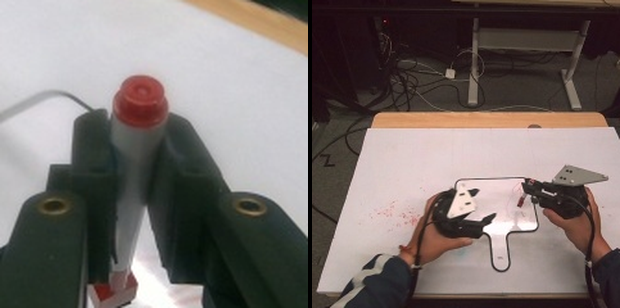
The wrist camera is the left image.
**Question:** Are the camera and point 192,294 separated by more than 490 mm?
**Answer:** no

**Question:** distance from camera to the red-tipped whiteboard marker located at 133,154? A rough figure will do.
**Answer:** 90 mm

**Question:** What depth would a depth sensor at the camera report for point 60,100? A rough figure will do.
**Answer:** 295 mm

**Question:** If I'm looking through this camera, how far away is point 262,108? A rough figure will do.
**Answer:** 323 mm

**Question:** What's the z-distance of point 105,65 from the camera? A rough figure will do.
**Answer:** 338 mm

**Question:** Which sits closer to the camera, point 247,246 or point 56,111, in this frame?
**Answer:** point 247,246

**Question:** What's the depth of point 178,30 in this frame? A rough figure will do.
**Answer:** 392 mm

